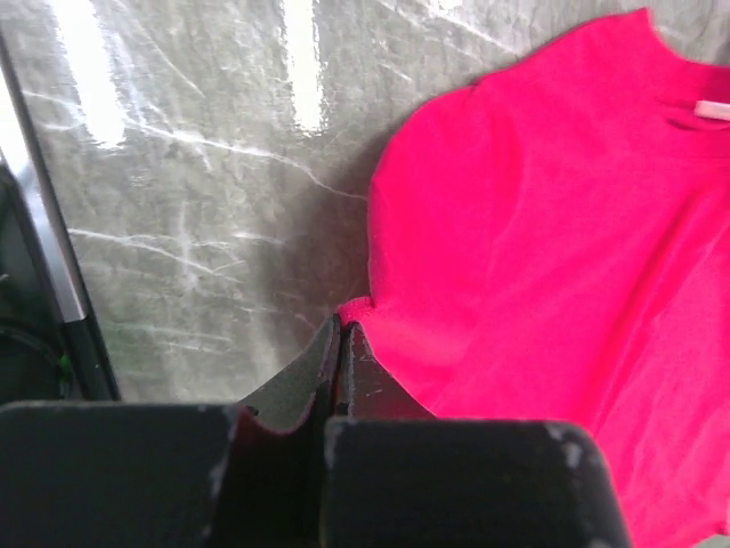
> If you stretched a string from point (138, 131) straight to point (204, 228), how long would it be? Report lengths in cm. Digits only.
5.5
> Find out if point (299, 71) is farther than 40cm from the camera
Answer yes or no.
No.
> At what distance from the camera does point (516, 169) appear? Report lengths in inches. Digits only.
10.5
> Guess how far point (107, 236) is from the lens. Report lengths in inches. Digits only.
8.7
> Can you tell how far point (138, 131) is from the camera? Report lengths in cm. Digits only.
20.9
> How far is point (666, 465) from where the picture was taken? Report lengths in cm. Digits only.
41.1
